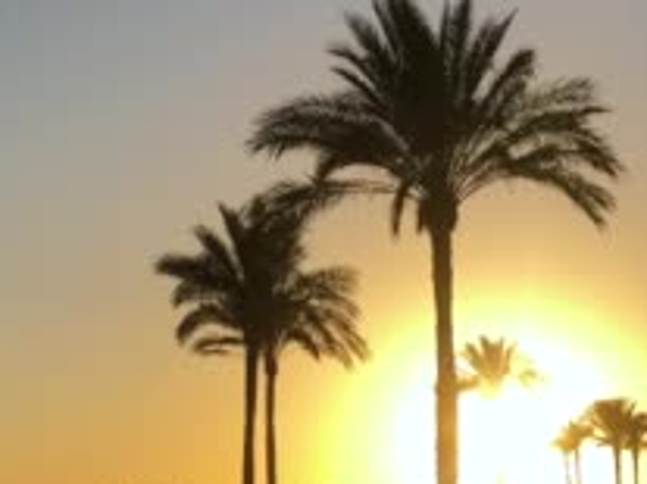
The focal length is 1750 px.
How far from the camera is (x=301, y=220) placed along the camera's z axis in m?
28.1

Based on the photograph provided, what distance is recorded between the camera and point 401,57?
25.7m

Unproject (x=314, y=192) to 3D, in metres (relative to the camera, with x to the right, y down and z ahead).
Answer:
(-0.15, -0.78, 27.19)

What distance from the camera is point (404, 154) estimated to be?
26.3 metres

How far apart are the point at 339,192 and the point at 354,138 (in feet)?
4.35

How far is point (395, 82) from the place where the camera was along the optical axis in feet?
84.6

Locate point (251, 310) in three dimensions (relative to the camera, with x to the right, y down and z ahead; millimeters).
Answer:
(-1945, 1854, 47426)

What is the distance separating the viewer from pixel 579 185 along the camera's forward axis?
27.1 m

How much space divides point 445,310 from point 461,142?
8.58 ft

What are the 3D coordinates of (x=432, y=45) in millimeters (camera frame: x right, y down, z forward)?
(1606, -2892, 25594)

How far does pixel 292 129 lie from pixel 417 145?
196cm

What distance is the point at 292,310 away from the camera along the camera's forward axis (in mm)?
48306

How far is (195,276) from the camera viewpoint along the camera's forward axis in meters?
47.6

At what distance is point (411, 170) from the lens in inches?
1037

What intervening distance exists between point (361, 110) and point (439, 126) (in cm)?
128

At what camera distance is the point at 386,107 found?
26.1m
